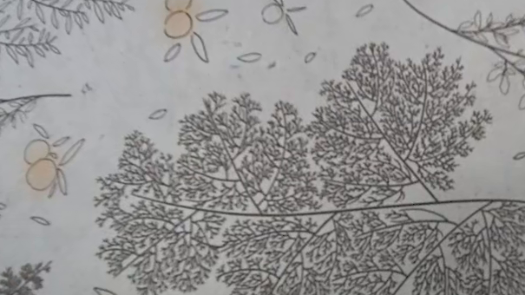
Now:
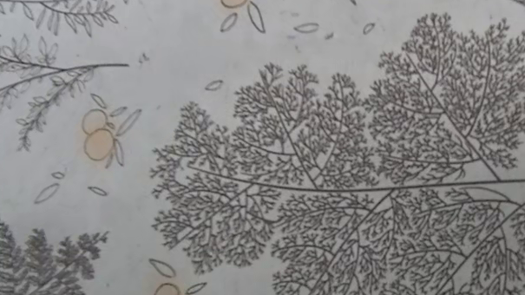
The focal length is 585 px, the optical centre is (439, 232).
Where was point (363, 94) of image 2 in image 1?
[305, 120]
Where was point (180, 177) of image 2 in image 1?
[125, 205]
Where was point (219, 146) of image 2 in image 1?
[164, 173]
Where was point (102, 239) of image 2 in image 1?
[45, 269]
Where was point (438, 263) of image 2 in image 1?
[380, 282]
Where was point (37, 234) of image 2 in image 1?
out of view
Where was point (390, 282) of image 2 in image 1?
out of view
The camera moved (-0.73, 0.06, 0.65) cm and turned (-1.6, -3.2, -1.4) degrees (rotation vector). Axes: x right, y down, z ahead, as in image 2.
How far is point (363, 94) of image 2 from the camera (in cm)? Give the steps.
Same point in image 1: (305, 120)
Lens distortion: small, but non-square pixels can throw off triangulation
Depth by eye ≈ 16.7 cm
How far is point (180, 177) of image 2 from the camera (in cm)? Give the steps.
Same point in image 1: (125, 205)
Lens distortion: small
Corrected for the turn = (125, 205) rotated by (1.6, 3.2, 1.4) degrees = (166, 182)
Disparity in x = 166 - 180 = -14 px
Pixels from centre = 166 - 439 = -273 px
Depth = (focal length × move right - pixels from centre × move ahead) / disparity = (585 × (-0.73) - (-273) × 0.65) / (-14) = (-427.05 - (-177.45)) / (-14) = -249.6 / (-14) = 17.8 cm
